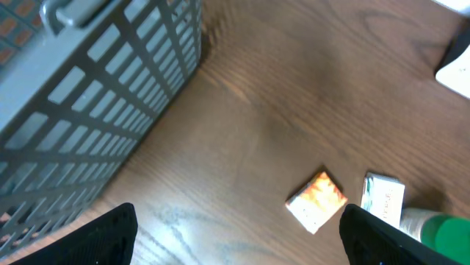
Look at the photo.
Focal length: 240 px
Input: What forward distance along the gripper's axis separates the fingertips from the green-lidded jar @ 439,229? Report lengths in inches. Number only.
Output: 5.5
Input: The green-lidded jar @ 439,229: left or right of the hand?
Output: right
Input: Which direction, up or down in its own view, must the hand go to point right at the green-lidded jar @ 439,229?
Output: down
